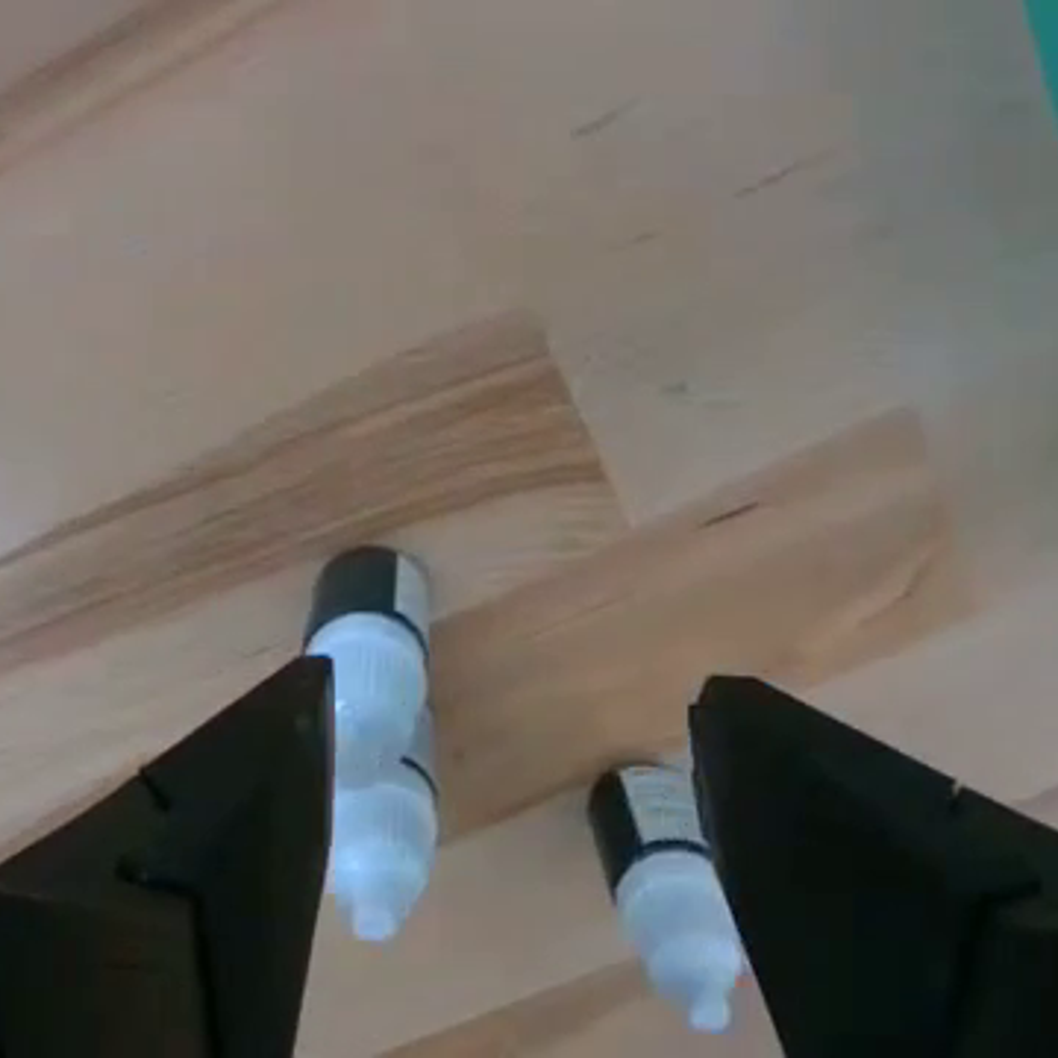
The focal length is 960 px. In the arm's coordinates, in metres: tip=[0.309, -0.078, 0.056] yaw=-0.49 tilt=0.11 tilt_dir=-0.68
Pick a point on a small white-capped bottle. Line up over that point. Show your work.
Small white-capped bottle: pixel (365, 630)
Going straight down, the gripper lands at: (465, 541)
Error right in the image ≈ -0.017 m
Error up in the image ≈ -0.001 m
Image right, in the arm's axes = (cos(yaw), sin(yaw)) = (cos(-0.49), sin(-0.49)) = (0.882, -0.471)
Image up, in the arm's axes = (-sin(yaw), cos(yaw)) = (0.471, 0.882)
Move = error right * image right + error up * image up = -0.017 * (0.882, -0.471) + (-0.001) * (0.471, 0.882) = (-0.015, 0.007) m
Target = tip + move = (0.309, -0.078) + (-0.015, 0.007) = (0.294, -0.071) m
Length of the move = sqrt((-0.015)^2 + 0.007^2) = 0.017 m
Lined up to begin with (within 0.02 m)? 0.017 < 0.02, so yes
